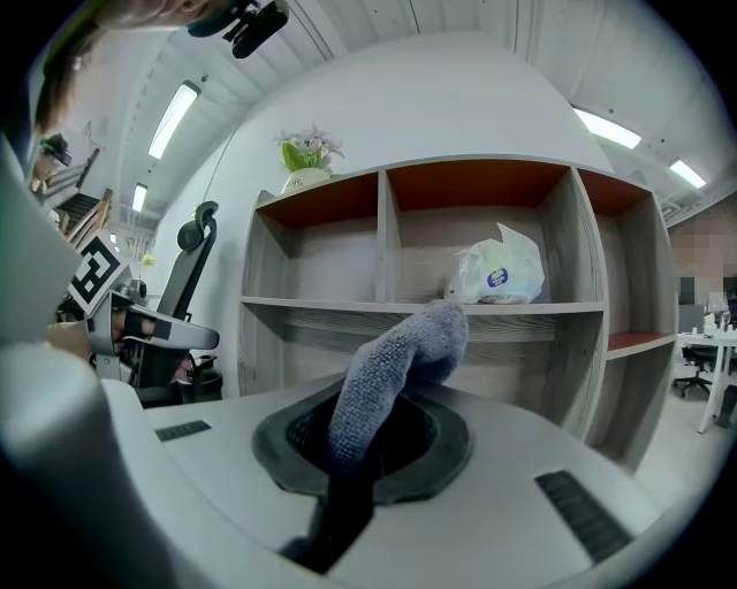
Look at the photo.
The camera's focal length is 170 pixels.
Is the point at (227, 242) nearer to the point the photo was taken from than the point at (404, 135)?
Nope
Where along the depth axis is the point at (229, 220), counting from the camera?
63.5 centimeters
ok so the point at (470, 252) and the point at (378, 328), which one is further away from the camera in this shot
The point at (378, 328)
Along the viewing direction, how far away is the point at (306, 132)?
29.2 centimeters
